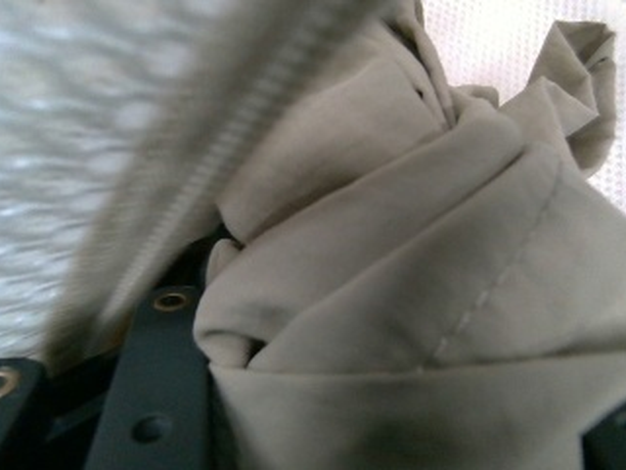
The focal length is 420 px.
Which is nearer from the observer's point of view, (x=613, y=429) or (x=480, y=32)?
(x=613, y=429)

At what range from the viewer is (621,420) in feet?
0.185

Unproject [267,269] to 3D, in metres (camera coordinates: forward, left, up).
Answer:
(0.071, 0.008, -0.006)

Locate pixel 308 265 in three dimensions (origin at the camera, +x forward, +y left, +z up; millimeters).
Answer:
(69, 1, -5)

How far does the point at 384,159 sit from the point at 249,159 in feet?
0.081

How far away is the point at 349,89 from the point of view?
75 millimetres

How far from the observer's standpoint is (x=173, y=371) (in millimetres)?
64

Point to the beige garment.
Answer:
(443, 294)

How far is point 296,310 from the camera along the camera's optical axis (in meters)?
0.067

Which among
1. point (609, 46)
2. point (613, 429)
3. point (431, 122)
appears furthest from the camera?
point (609, 46)

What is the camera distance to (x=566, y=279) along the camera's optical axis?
0.061 metres

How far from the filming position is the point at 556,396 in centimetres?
5.6

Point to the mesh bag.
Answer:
(220,167)

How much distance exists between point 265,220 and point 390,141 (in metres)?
0.027

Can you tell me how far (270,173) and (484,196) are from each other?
36mm

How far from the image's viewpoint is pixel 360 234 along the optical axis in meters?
0.067

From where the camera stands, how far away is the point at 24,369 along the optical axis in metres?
0.064

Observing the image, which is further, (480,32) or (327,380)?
(480,32)
